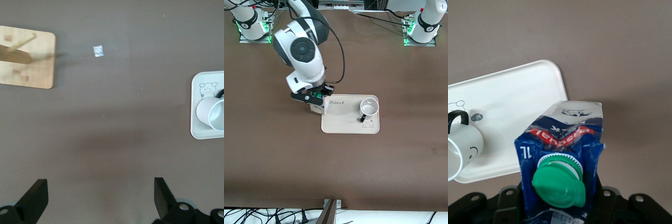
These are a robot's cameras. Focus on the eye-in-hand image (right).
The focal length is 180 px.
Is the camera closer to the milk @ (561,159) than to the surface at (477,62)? Yes
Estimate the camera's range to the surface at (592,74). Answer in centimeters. 36.1 cm
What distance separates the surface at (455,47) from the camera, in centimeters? 37.8 cm
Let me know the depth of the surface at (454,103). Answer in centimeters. 39.6 cm
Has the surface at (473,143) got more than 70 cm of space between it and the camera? No
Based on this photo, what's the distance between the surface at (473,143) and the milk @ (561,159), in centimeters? 30.5 cm
